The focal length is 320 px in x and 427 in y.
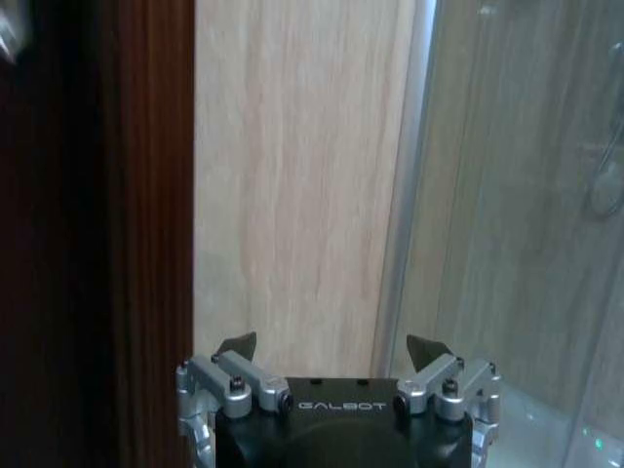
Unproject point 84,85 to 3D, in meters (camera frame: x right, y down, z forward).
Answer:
(-0.200, -0.099, 0.277)

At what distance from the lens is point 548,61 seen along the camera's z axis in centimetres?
52.1

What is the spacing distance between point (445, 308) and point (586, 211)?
0.263 meters

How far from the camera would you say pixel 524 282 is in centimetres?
56.3

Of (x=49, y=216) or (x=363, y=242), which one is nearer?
(x=49, y=216)

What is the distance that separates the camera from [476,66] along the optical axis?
0.585m

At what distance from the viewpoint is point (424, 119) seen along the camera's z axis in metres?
0.638

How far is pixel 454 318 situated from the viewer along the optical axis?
2.095ft

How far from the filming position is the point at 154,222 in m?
0.291

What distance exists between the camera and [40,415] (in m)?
0.335

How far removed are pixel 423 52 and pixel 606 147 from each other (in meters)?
0.321

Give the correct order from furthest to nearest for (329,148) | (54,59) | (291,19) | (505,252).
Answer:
(505,252) → (329,148) → (291,19) → (54,59)

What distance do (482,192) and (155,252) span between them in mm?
556

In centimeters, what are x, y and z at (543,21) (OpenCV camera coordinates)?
(38.0, -26.6, 52.1)

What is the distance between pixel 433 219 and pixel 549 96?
0.245 meters

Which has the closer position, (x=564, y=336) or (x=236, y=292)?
(x=236, y=292)

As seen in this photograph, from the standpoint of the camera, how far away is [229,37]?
1.074 ft

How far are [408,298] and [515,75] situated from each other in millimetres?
373

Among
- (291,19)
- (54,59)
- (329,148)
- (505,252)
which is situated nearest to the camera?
(54,59)

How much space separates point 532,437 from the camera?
22.44 inches

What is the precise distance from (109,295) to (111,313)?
13 millimetres

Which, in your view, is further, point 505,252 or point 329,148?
point 505,252

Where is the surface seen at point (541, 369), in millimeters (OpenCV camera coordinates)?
(403, 176, 555)
